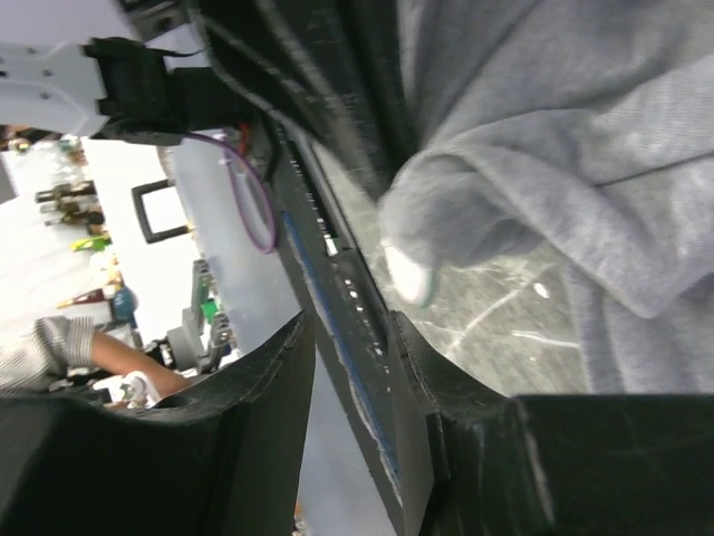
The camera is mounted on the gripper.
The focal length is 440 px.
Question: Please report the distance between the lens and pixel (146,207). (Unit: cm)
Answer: Approximately 134.7 cm

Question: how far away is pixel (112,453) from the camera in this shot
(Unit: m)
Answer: Approximately 0.042 m

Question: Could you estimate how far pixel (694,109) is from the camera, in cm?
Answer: Approximately 10.3 cm

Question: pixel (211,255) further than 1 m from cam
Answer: No

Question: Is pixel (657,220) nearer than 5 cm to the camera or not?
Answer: No

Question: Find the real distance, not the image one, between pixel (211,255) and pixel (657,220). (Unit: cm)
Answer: Approximately 79.4 cm

